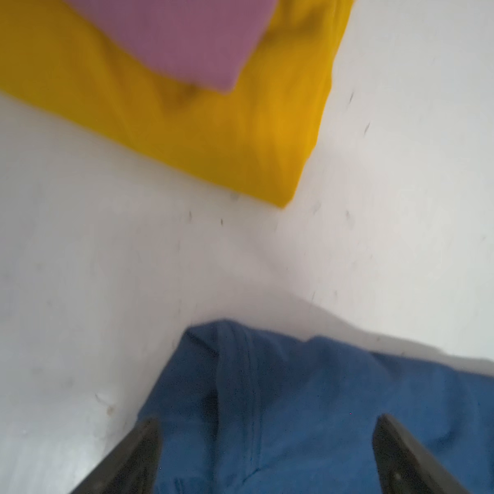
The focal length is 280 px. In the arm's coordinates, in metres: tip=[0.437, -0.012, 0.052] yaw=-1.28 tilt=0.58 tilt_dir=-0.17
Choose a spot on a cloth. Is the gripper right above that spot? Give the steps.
Cloth: at (195, 40)
Where the gripper would land: (223, 376)
Error right in the image ~ -0.019 m
Error up in the image ~ 0.110 m
Image right, in the arm's axes = (cos(yaw), sin(yaw)) = (cos(-1.28), sin(-1.28)) = (0.287, -0.958)
Image up, in the arm's axes = (-sin(yaw), cos(yaw)) = (0.958, 0.287)
Move = error right * image right + error up * image up = -0.019 * (0.287, -0.958) + 0.110 * (0.958, 0.287) = (0.100, 0.050) m
Target = tip + move = (0.437, -0.012) + (0.100, 0.050) = (0.537, 0.038) m
Length of the move = sqrt(0.100**2 + 0.050**2) = 0.112 m
Lined up (within 0.02 m)? 0.112 >= 0.02, so no
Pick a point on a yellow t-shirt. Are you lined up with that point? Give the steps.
Yellow t-shirt: at (239, 138)
Where the gripper would land: (223, 376)
Error right in the image ~ -0.001 m
Error up in the image ~ 0.092 m
Image right, in the arm's axes = (cos(yaw), sin(yaw)) = (cos(-1.28), sin(-1.28)) = (0.287, -0.958)
Image up, in the arm's axes = (-sin(yaw), cos(yaw)) = (0.958, 0.287)
Move = error right * image right + error up * image up = -0.001 * (0.287, -0.958) + 0.092 * (0.958, 0.287) = (0.088, 0.027) m
Target = tip + move = (0.437, -0.012) + (0.088, 0.027) = (0.525, 0.015) m
Length of the move = sqrt(0.088**2 + 0.027**2) = 0.092 m
Lined up (within 0.02 m)? 0.092 >= 0.02, so no
